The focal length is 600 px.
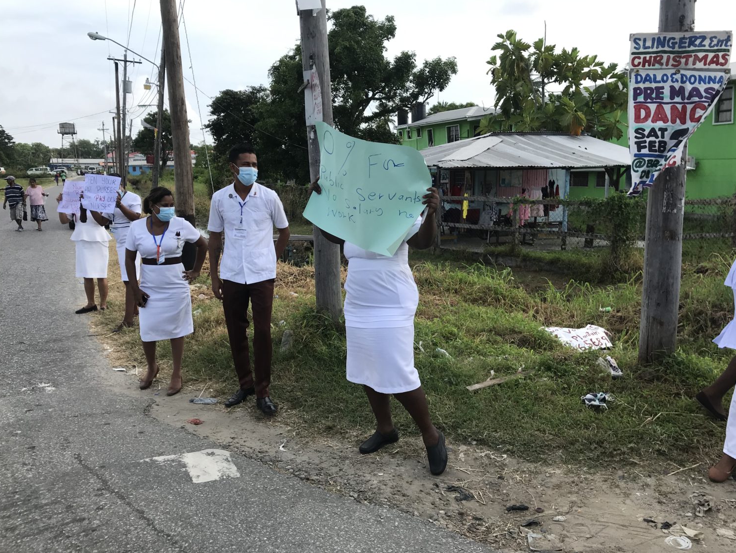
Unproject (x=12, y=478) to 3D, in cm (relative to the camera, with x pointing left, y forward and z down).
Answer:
(209, 352, 119)

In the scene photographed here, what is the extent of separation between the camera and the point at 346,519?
308cm

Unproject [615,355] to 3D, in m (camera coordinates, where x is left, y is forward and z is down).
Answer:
(-2.12, 5.17, 0.68)

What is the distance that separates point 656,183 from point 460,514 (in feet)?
9.42

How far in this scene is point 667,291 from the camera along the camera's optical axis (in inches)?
181

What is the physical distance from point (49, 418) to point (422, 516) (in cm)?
306

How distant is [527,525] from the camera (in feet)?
9.94

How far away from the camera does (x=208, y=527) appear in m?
2.99

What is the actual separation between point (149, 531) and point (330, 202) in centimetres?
209

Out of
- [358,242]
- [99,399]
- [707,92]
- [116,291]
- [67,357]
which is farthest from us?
[116,291]

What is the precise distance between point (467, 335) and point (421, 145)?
33649mm

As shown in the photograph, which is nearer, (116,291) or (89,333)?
(89,333)

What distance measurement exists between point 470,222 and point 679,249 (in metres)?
12.1

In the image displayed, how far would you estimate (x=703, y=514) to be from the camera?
3082mm

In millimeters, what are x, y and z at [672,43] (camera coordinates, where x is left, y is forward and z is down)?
(-2086, 4141, -1598)

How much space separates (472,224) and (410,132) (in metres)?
25.2

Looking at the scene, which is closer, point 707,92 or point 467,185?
point 707,92

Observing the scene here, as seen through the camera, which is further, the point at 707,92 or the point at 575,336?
the point at 575,336

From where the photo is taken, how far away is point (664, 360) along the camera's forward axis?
181 inches

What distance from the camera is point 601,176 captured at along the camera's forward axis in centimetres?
2657

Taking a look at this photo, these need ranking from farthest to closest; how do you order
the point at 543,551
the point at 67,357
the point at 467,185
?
the point at 467,185 > the point at 67,357 > the point at 543,551

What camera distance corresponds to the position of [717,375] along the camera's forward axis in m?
4.60

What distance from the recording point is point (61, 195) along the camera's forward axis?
26.5 feet
